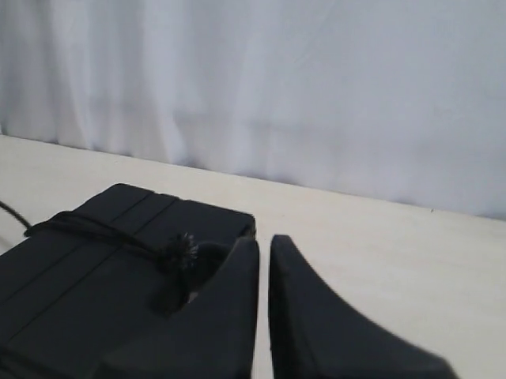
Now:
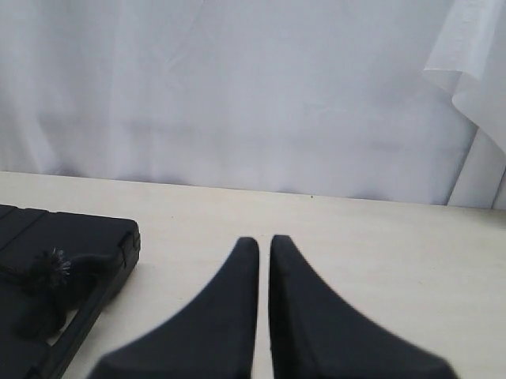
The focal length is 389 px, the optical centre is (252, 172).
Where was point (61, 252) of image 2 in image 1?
[191, 236]
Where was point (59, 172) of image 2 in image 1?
[186, 163]
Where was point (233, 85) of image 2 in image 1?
[357, 88]
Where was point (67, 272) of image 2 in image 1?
[195, 255]
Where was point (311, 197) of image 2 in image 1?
[431, 211]
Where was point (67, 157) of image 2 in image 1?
[193, 150]
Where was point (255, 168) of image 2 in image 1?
[371, 175]
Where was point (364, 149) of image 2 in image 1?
[503, 164]
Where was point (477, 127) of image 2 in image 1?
out of view
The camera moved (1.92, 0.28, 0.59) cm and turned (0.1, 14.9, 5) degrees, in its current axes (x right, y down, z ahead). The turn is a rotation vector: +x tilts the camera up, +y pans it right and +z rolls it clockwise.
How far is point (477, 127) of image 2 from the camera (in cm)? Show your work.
In image 1: out of view, so can't triangulate
Depth ≈ 66.9 cm
